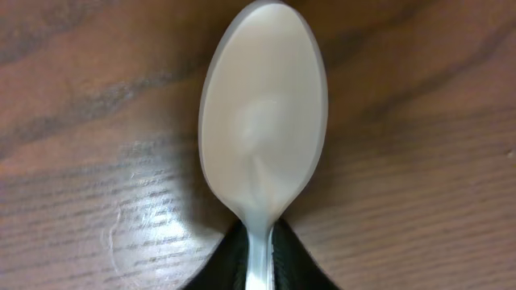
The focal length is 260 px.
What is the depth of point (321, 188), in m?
0.095
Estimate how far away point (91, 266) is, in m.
0.100
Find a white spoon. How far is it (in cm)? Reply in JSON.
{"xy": [264, 111], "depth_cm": 8.5}
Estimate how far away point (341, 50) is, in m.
0.083
